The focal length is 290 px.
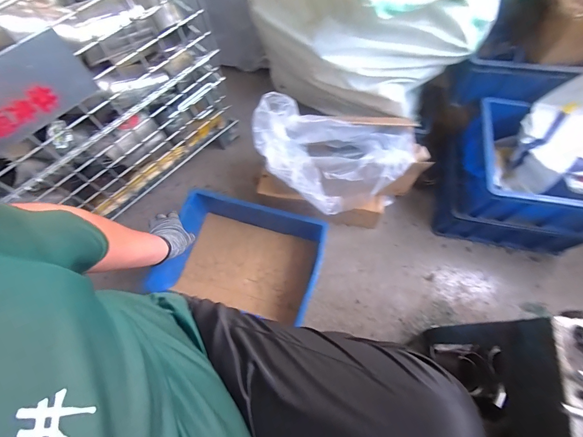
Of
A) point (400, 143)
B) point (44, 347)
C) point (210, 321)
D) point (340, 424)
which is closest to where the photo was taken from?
point (44, 347)

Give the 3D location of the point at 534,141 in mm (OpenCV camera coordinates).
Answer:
(605, -191, 711)

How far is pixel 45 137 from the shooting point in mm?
557

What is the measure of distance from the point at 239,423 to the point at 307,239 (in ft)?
1.87

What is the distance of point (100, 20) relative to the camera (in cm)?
53.4

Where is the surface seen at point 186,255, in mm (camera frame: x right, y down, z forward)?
(-309, 110, 866)

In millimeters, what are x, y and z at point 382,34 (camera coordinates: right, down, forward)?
(199, -400, 626)

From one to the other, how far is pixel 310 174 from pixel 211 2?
74.6 cm

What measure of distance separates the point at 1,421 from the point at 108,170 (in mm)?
687

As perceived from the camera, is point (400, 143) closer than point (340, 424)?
No

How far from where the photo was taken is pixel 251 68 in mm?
1179

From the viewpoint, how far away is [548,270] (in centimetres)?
84.8

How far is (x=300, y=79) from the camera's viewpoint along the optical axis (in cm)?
83.4

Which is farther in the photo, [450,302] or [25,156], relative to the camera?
[450,302]

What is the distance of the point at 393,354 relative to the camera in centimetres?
37.9

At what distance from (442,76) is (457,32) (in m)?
0.23

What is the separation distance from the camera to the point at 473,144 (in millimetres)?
782

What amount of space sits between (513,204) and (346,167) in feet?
1.35

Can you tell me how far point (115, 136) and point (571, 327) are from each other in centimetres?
90.8

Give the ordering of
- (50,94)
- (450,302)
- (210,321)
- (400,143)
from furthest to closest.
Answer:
(450,302) → (400,143) → (50,94) → (210,321)

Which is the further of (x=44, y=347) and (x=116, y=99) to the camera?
(x=116, y=99)

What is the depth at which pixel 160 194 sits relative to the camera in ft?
3.27

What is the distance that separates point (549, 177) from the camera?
687 millimetres
